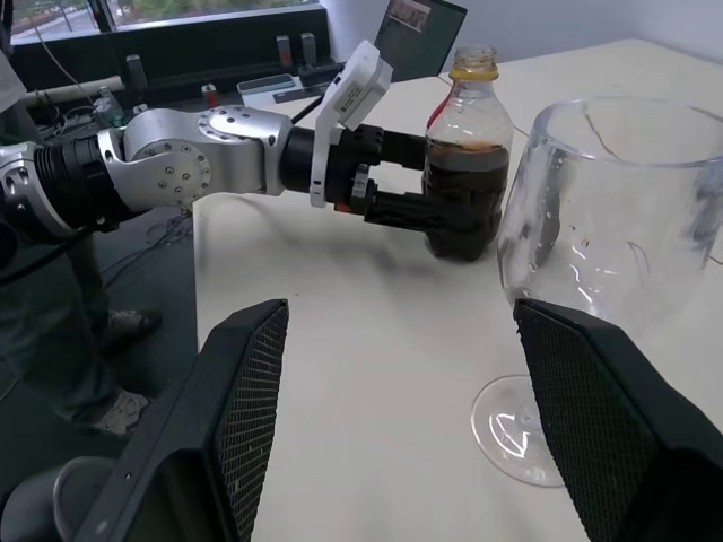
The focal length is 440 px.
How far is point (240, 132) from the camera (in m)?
0.31
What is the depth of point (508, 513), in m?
0.21
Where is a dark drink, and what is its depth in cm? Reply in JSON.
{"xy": [465, 175], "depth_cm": 31.0}
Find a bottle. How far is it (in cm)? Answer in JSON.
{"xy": [470, 130], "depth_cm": 29.9}
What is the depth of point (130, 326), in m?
1.29
